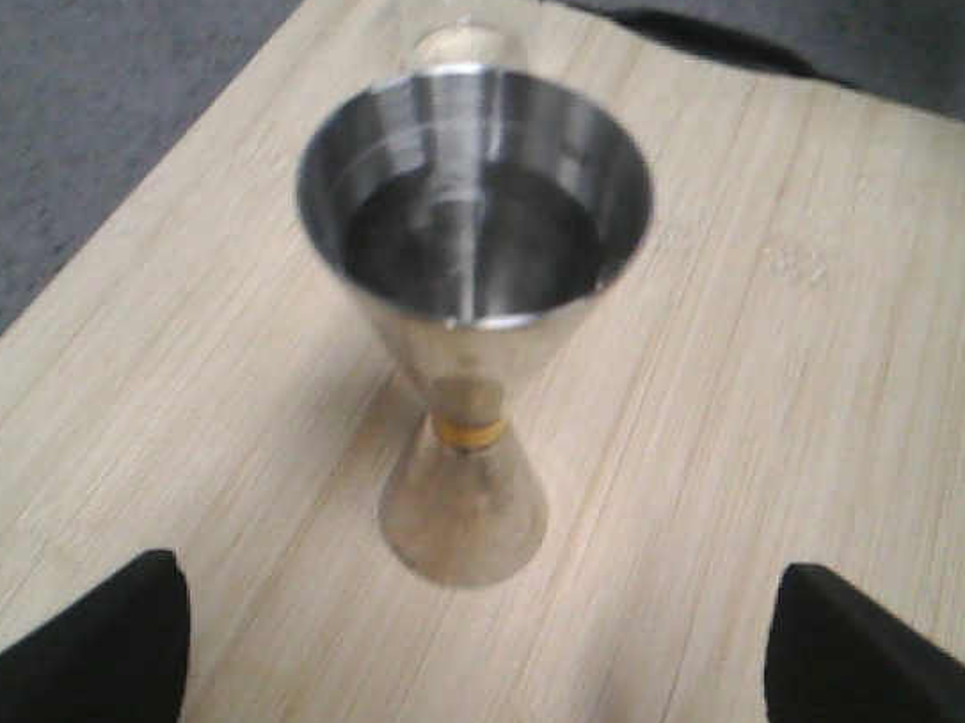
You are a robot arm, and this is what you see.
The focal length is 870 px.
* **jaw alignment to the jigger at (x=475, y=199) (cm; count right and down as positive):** [0, -5]
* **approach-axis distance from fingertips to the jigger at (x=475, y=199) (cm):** 4
